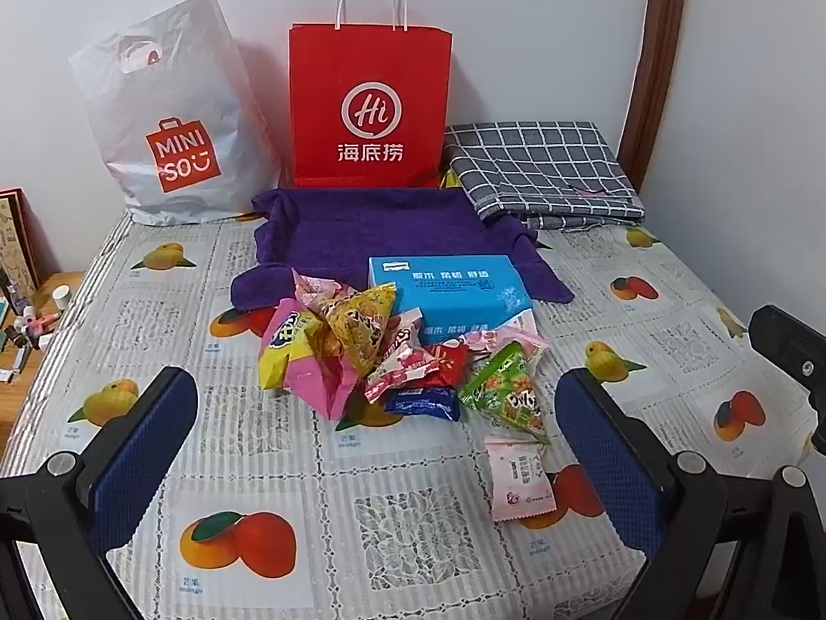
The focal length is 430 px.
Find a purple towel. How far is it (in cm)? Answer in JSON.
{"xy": [356, 223], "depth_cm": 61.6}
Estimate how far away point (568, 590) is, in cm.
20.9
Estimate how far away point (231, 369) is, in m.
0.384
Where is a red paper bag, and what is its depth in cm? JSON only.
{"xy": [369, 106], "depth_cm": 58.6}
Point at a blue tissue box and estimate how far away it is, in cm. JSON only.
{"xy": [447, 293], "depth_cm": 40.3}
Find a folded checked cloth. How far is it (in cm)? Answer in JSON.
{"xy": [538, 168], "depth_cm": 70.3}
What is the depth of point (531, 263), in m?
0.497
